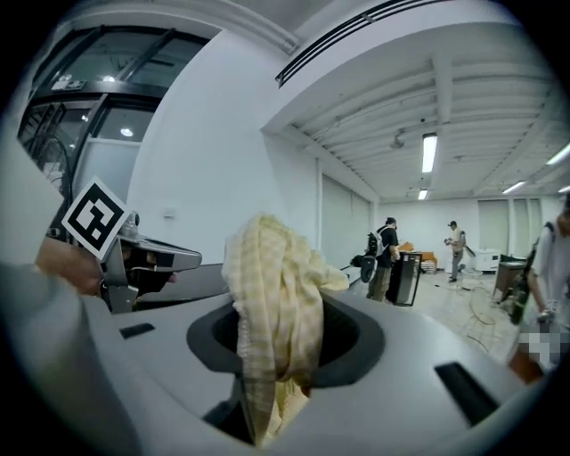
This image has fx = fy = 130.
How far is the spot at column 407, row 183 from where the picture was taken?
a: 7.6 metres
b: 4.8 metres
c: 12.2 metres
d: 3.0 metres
d: 3.0 metres
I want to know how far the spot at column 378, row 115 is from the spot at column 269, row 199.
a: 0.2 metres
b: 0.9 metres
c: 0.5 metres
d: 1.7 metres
d: 1.7 metres
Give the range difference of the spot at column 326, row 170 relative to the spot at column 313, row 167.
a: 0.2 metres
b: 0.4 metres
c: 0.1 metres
b: 0.4 metres
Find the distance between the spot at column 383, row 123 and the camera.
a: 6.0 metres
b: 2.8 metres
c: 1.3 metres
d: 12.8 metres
c: 1.3 metres
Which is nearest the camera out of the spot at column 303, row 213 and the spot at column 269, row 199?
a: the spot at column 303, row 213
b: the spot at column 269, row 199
b: the spot at column 269, row 199
